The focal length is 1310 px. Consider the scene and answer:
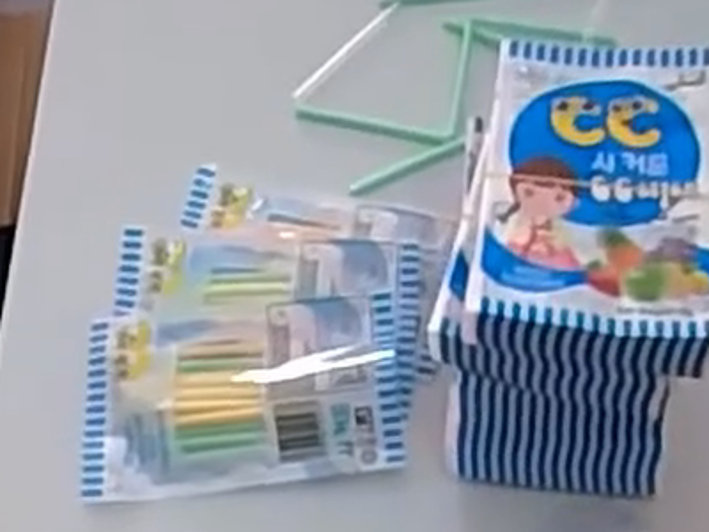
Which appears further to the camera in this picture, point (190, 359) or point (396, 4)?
point (396, 4)

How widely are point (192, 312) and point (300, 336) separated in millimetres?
39

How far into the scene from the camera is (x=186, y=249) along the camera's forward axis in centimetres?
46.5

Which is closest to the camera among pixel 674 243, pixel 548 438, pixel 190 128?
pixel 674 243

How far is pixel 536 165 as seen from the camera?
15.16 inches

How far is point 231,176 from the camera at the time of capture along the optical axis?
1.621ft

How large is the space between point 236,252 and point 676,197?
163 millimetres

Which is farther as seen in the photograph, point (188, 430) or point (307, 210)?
point (307, 210)

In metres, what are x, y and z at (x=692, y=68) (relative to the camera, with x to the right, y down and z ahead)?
(0.104, -0.061, 0.395)

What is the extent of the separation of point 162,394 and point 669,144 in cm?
18.3

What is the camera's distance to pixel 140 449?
1.421 feet

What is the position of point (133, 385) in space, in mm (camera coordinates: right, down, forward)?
(-73, 40, 441)

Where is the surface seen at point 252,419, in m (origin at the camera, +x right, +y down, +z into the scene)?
(-0.033, 0.050, 0.431)

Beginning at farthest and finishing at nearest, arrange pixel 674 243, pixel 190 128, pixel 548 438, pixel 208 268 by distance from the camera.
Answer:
pixel 190 128 → pixel 208 268 → pixel 548 438 → pixel 674 243

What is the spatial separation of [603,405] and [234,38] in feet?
0.79

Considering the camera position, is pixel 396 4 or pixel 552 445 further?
pixel 396 4

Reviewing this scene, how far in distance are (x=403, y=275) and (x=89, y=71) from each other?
0.17 metres

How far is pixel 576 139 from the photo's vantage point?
1.287ft

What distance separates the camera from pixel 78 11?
0.56m

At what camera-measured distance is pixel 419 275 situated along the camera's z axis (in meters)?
0.45

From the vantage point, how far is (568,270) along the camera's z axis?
36.2 centimetres

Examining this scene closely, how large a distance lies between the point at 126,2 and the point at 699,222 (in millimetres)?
295

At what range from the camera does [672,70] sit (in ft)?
1.30
